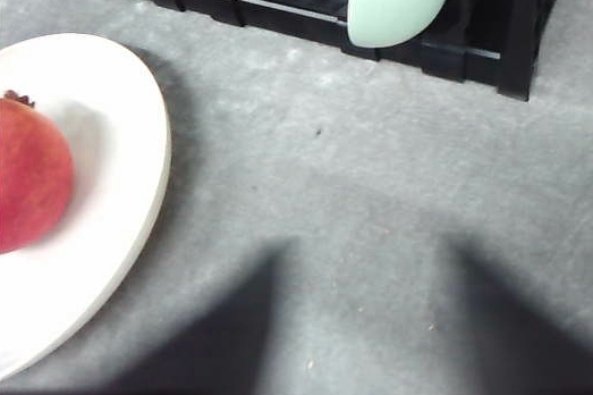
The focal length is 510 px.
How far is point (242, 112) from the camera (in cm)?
28.5
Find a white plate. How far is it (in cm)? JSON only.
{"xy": [86, 82], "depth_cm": 31.4}
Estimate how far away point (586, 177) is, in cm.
22.6
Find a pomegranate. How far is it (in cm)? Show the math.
Location: (33, 159)
Endpoints: (34, 107), (34, 241)
Apparent size = 241 - 107 = 134 px
Real size ~ 6.7 cm
Depth = focal length * real size / apparent size = 510 * 6.7 / 134 = 25.5 cm
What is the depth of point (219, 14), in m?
0.32
